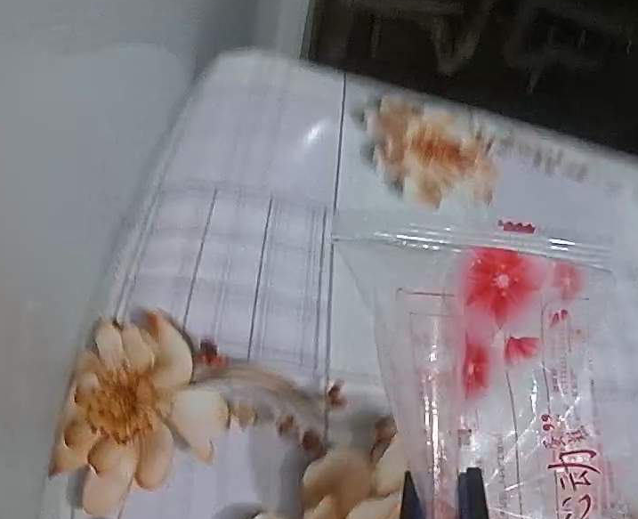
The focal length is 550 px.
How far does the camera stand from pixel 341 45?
1275 mm

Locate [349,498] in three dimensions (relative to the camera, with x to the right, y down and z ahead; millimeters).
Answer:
(10, 93, 199)

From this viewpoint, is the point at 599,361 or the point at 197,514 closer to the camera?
the point at 197,514

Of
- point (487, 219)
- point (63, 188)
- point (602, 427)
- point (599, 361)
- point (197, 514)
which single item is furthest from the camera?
point (487, 219)

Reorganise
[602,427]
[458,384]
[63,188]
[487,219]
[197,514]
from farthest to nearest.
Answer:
[487,219], [602,427], [63,188], [197,514], [458,384]

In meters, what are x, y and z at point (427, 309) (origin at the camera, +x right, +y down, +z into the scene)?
(0.031, 0.014, 0.154)

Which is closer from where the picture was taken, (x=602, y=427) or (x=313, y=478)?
(x=313, y=478)

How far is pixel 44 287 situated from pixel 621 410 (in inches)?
10.82

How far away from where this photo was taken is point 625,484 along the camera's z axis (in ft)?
0.697

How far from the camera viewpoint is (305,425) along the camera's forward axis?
0.216 m

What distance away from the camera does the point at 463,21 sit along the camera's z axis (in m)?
1.146

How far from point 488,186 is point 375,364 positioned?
16.4cm

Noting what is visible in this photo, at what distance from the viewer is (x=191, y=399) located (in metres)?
0.211

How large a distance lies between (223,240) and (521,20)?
1.031m

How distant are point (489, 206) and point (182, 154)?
0.189 m

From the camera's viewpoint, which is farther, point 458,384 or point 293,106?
point 293,106

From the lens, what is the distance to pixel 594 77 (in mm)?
1075

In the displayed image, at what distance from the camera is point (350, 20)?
47.92 inches

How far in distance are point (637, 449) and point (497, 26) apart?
3.575ft

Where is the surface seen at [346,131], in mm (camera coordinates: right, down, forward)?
(16, -83, 348)

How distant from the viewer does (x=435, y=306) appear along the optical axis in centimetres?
15.4

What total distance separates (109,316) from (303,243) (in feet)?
0.339

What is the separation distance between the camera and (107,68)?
22.7 centimetres
